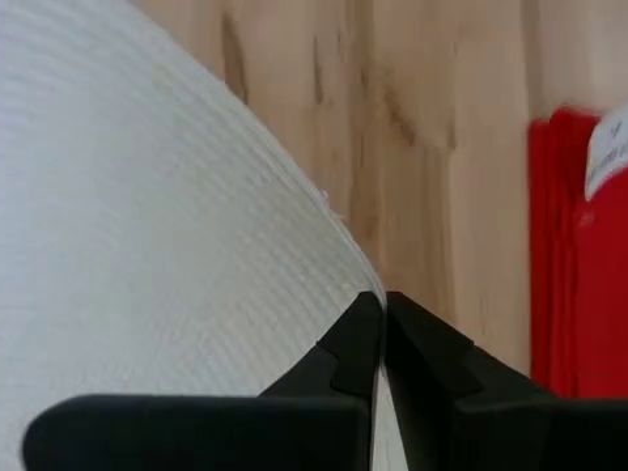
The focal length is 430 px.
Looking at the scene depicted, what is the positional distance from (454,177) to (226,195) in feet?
0.37

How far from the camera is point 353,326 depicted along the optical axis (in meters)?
0.08

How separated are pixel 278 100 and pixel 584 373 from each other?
199 mm

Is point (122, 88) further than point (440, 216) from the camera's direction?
No

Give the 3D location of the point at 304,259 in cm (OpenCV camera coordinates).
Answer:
(-0.4, 1.0, 17.5)

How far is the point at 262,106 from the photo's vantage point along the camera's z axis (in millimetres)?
203

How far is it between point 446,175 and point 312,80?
3.23 inches

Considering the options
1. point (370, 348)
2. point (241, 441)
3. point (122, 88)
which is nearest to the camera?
point (241, 441)

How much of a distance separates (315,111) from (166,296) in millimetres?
109

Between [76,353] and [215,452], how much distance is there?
163 millimetres

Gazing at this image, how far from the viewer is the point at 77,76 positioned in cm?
16.5

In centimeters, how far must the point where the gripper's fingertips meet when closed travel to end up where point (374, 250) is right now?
9.2

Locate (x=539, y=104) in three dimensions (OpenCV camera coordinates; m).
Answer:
(0.125, -0.073, 0.226)

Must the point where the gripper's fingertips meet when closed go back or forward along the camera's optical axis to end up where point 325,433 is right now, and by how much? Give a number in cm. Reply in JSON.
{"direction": "back", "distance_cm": 7.4}

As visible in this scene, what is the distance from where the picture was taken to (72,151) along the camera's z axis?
169 mm

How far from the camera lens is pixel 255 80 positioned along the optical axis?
0.20 metres

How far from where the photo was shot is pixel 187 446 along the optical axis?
1.39 inches

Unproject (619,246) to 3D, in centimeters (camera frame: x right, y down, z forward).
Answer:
(15.9, 0.6, 20.8)

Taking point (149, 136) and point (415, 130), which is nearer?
point (149, 136)

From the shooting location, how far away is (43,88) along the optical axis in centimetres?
16.5

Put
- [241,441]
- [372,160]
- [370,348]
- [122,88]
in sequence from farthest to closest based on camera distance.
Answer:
[372,160] → [122,88] → [370,348] → [241,441]

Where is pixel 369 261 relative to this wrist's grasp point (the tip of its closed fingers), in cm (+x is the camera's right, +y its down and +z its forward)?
(0.8, -0.8, 8.9)

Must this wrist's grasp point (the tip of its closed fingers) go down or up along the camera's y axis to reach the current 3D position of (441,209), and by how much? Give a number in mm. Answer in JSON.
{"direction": "up", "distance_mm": 33}

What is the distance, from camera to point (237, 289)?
6.86 inches

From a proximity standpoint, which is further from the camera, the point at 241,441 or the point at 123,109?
the point at 123,109

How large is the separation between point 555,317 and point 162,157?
19.5 centimetres

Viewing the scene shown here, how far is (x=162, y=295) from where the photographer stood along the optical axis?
174 millimetres
